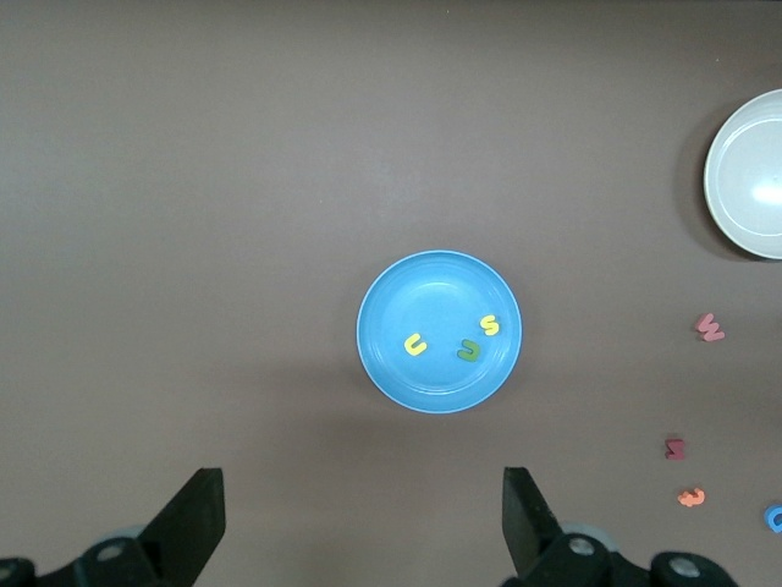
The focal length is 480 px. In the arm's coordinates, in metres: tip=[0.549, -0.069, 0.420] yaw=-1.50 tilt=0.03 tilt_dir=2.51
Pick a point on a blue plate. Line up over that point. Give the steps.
Blue plate: at (438, 330)
Going straight down, the gripper lands at: (392, 312)
Gap right in the image ≈ 0.054 m
Gap up in the image ≈ -0.025 m
Image right, in the arm's axes = (cos(yaw), sin(yaw)) = (cos(-1.50), sin(-1.50)) = (0.071, -0.997)
Image up, in the arm's axes = (-sin(yaw), cos(yaw)) = (0.997, 0.071)
Move = gap right × image right + gap up × image up = 0.054 × (0.071, -0.997) + (-0.025) × (0.997, 0.071) = (-0.021, -0.056) m
Goal = tip + move = (0.549, -0.069) + (-0.021, -0.056) = (0.528, -0.125) m
Length of the move = √((-0.021)² + (-0.056)²) = 0.060 m
Already lined up (within 0.02 m)? 0.060 ≥ 0.02, so no
